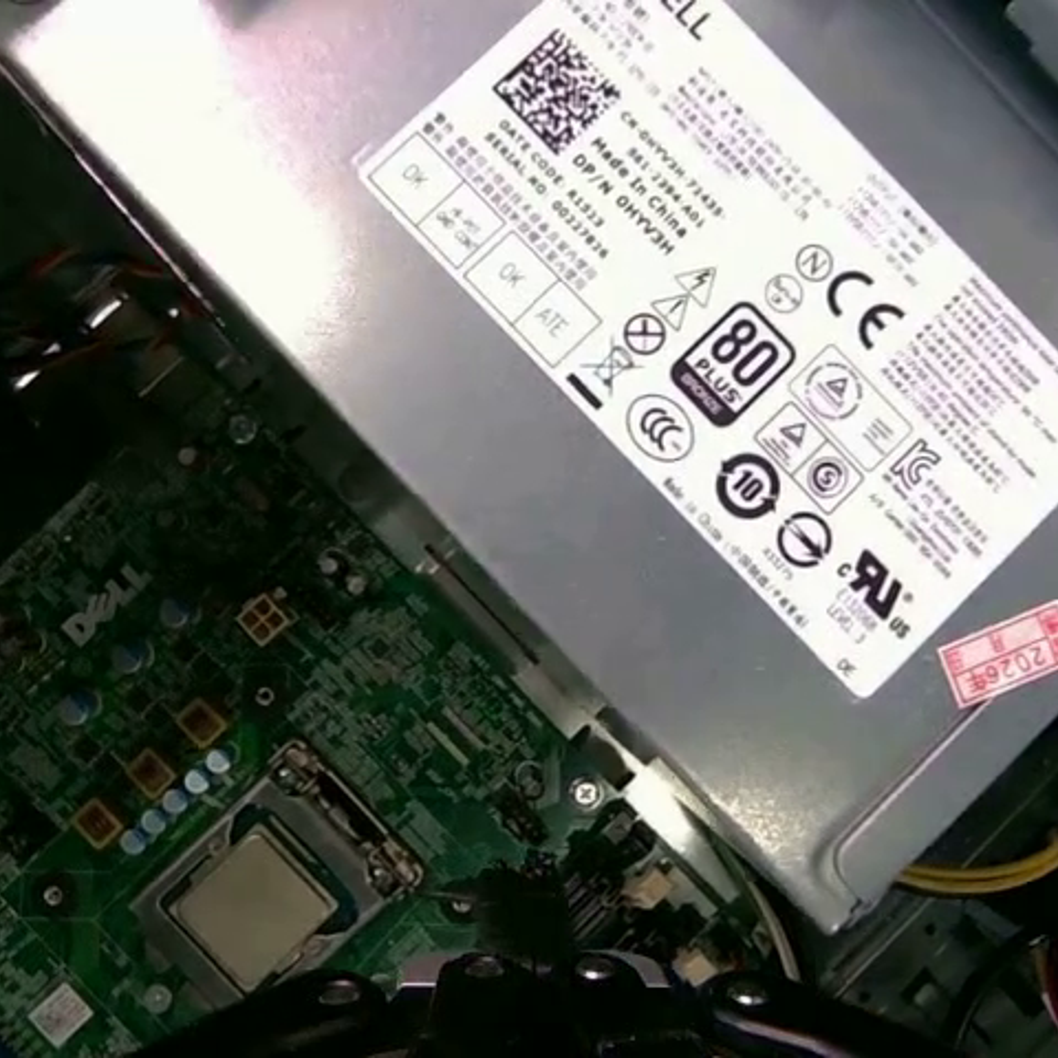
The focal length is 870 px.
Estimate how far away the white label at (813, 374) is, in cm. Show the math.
Physical size ≈ 7.8 cm
Edge pixels: (499, 46), (995, 565)
Size in pixels = sqrt((995 - 499)^2 + (565 - 46)^2) = 718 px
Depth = focal length * physical size / size in pixels = 870 * 7.8 / 718 = 9.5 cm
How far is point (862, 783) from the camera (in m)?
0.093
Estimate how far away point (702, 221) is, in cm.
9.4
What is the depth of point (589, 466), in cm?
9.3
